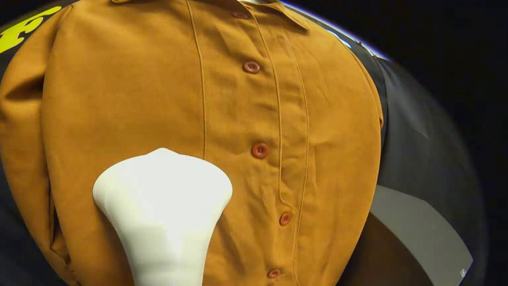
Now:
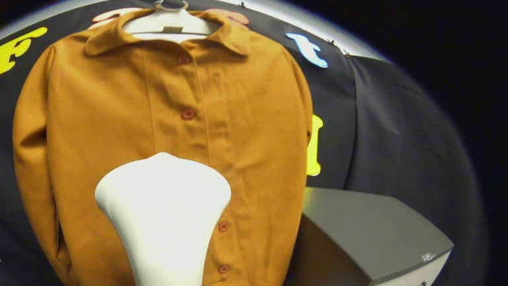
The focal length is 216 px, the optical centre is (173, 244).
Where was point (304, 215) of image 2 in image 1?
[371, 214]
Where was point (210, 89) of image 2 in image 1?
[276, 48]
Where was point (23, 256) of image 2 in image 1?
[23, 239]
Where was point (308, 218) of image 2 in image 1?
[375, 217]
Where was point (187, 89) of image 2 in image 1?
[249, 41]
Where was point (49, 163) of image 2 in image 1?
[43, 119]
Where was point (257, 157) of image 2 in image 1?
[332, 135]
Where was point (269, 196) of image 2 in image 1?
[339, 186]
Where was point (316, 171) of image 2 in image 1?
hidden
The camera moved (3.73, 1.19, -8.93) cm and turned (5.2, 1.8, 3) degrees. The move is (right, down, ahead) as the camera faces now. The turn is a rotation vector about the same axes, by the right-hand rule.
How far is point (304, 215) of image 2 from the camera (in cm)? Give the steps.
In image 1: (371, 214)
Lens distortion: too large to triangulate
Depth ≈ 28.8 cm
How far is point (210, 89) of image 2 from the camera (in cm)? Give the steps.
In image 1: (276, 48)
Lens distortion: too large to triangulate
Depth ≈ 19.9 cm
